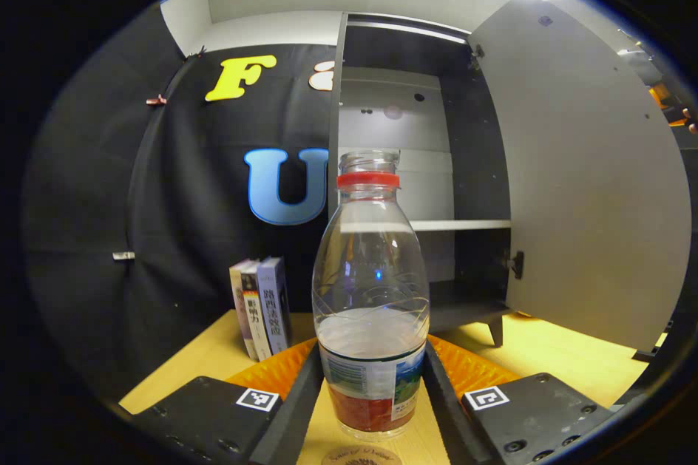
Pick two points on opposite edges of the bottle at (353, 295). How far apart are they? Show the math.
Physical size: about 5.5 cm
Opposite edges: (312, 295), (429, 295)
Apparent size = 429 - 312 = 117 px
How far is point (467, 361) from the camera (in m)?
0.095
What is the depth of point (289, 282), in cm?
76.1
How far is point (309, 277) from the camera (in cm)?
77.4
